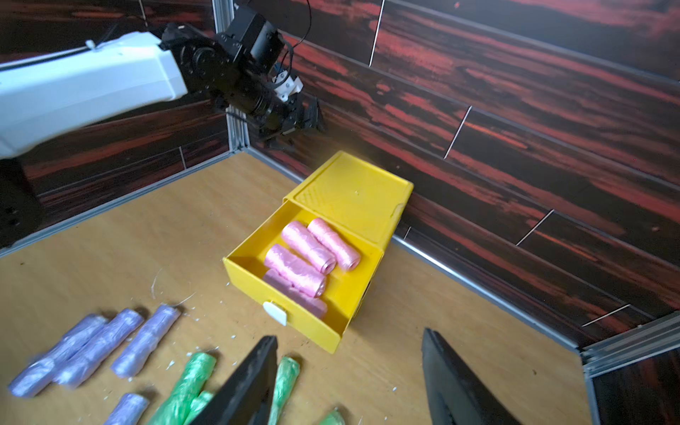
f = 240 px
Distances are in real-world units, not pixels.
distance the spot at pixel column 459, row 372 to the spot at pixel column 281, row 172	810 millimetres
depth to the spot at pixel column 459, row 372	69 millimetres
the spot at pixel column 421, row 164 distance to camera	569 millimetres
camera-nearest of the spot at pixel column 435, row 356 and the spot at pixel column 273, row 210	the spot at pixel column 435, row 356
